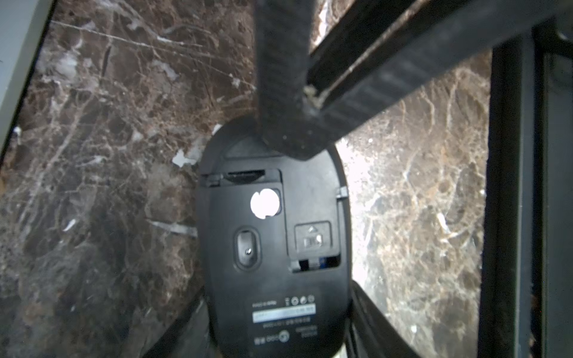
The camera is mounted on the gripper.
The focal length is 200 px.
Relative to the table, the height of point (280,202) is three centimetres.
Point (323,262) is three centimetres above the table.
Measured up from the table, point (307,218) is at three centimetres.
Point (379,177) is zero centimetres above the table.
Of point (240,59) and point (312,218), point (312,218) is higher.
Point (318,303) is three centimetres above the table.
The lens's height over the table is eleven centimetres.
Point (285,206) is three centimetres above the table.
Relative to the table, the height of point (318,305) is three centimetres.
